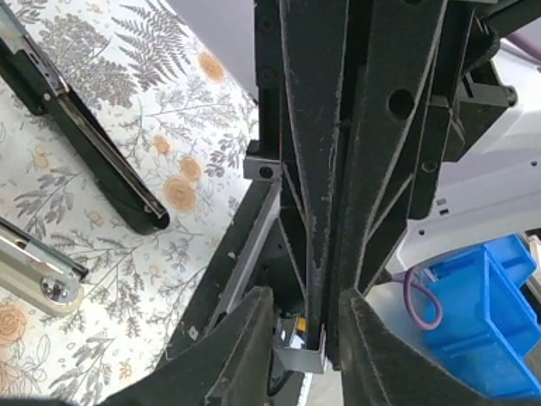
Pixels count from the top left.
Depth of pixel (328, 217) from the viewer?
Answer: 16.4cm
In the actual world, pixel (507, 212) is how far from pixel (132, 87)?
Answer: 38.9cm
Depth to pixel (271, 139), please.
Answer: 22.4cm
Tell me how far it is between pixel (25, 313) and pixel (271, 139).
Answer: 26.6cm
